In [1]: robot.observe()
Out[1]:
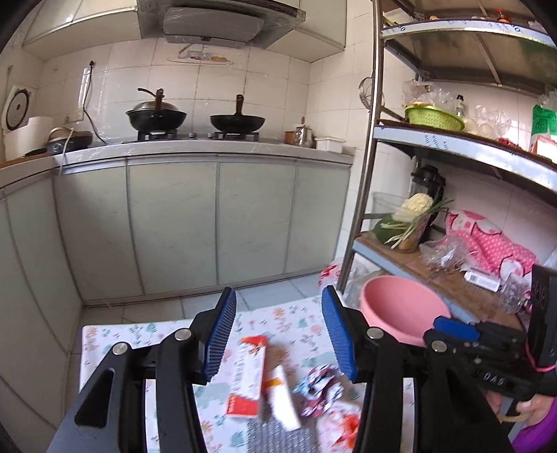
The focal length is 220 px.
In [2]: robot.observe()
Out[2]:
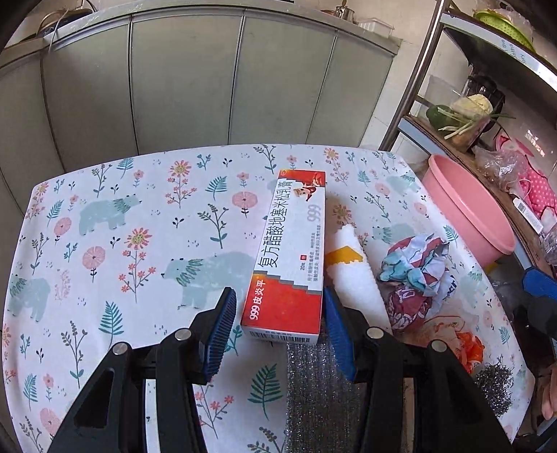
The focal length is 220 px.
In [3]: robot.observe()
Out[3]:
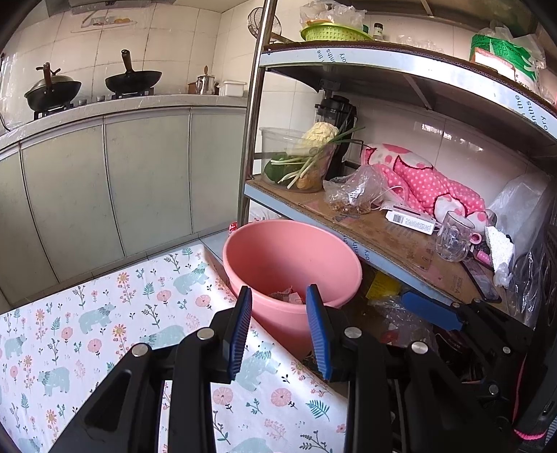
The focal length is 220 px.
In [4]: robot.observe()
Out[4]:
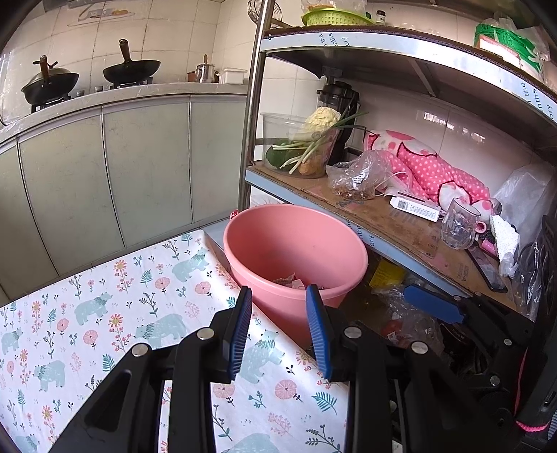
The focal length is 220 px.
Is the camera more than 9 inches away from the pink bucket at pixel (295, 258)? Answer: Yes.
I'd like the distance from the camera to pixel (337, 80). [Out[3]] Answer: 27.8 inches.
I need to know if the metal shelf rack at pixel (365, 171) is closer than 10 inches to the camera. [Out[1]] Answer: No.
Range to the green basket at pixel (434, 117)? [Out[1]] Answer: 18.5 inches.
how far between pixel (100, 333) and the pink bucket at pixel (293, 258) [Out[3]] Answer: 15.2 inches.
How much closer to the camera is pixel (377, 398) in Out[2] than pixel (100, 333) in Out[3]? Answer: 6.0 inches.
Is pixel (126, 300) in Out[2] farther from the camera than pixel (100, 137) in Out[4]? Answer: No.
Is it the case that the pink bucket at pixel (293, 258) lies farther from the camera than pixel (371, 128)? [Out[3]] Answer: No.
